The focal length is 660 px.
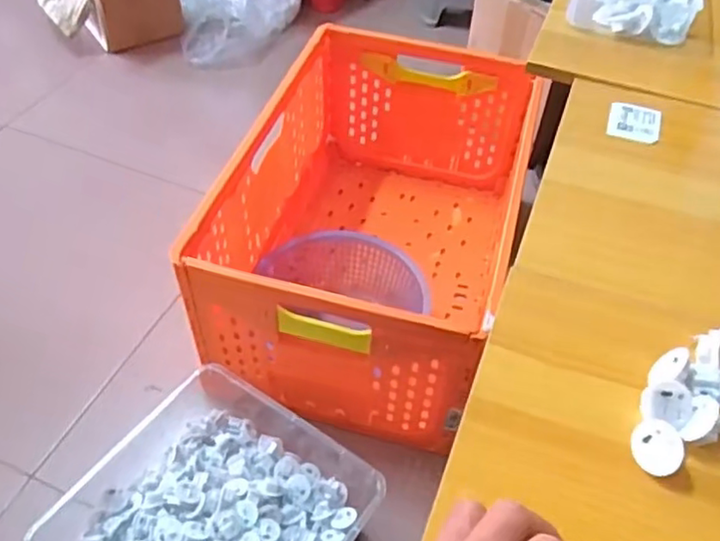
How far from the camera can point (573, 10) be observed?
78.4 centimetres

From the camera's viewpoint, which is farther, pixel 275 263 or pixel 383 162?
pixel 383 162

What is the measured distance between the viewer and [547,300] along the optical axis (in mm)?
492

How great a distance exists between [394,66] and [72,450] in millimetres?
827

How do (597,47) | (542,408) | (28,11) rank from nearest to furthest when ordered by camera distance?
(542,408)
(597,47)
(28,11)

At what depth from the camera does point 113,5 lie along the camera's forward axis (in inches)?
59.45

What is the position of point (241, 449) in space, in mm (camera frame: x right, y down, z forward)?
(-156, 235, 860)

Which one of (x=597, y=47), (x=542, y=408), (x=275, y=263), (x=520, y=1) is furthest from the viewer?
(x=520, y=1)

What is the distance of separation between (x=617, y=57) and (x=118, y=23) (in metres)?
1.21

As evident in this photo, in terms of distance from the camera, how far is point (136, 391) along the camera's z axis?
3.407 ft

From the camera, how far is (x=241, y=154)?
93.4cm

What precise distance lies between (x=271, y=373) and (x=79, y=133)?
3.406 feet

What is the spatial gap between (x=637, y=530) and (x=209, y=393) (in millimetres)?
690

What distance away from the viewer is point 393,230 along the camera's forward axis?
124.9 cm

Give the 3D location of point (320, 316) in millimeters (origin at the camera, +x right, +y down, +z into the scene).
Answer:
(-47, 57, 796)

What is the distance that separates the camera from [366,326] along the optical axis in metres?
0.78

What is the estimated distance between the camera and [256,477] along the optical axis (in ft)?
2.71

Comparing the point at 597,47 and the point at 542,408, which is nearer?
the point at 542,408

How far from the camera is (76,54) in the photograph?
160.2cm

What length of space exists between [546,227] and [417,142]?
793 millimetres

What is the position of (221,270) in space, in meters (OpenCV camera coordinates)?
(-0.166, 0.000, 0.794)

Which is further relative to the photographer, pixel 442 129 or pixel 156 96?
pixel 156 96

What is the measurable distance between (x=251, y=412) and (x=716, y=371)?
61.3 cm
